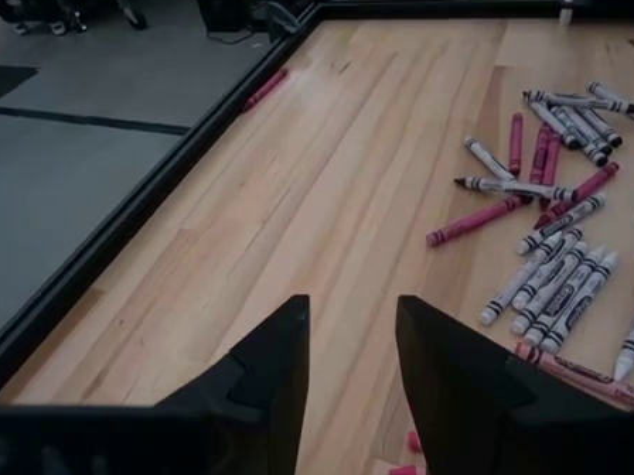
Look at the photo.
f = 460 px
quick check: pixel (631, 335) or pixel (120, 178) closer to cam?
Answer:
Pixel (631, 335)
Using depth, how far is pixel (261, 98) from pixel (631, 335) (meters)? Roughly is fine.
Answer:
Roughly 0.42 m
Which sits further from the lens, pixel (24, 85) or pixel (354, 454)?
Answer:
Pixel (24, 85)
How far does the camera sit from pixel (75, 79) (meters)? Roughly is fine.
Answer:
Roughly 2.80 m
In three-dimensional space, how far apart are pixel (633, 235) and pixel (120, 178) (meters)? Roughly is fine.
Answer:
Roughly 1.98 m
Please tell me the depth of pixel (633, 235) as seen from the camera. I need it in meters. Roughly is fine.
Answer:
Roughly 0.31 m
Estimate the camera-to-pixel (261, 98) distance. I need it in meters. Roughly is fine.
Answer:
Roughly 0.52 m
